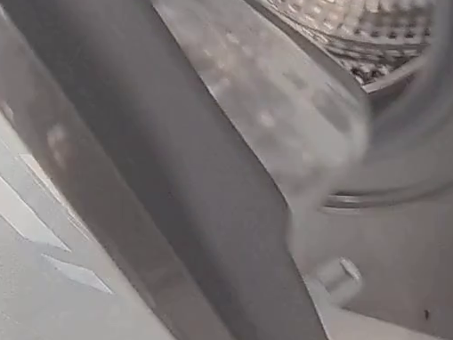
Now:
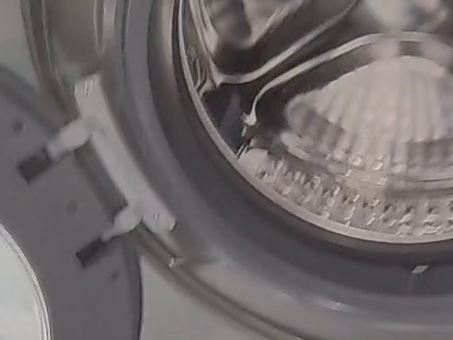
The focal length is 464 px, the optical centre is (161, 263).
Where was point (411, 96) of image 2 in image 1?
out of view
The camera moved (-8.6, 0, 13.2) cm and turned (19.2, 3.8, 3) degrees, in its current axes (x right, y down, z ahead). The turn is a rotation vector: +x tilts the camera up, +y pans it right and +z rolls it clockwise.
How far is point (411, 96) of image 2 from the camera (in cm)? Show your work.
In image 1: out of view, so can't triangulate
Estimated depth ≈ 47.6 cm
